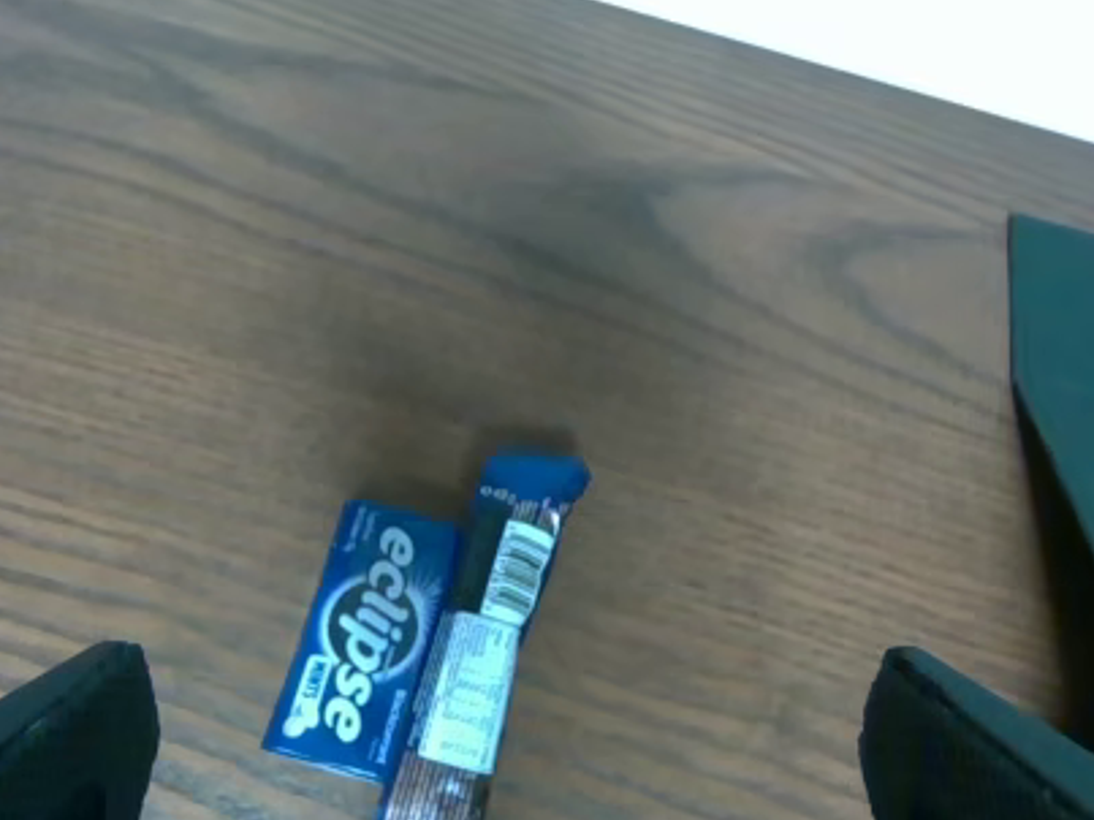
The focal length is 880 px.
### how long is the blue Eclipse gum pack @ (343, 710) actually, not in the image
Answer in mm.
around 74 mm

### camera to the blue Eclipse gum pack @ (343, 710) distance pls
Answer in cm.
25.0 cm or so.

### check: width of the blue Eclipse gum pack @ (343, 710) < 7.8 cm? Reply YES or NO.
YES

